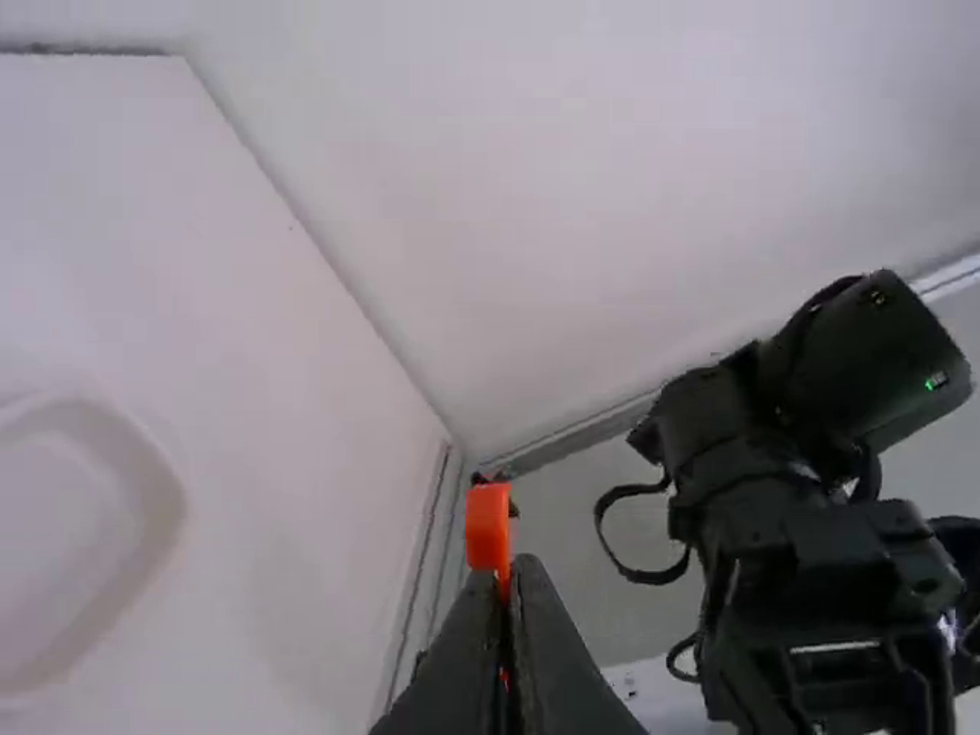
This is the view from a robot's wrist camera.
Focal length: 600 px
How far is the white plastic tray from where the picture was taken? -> 425 mm
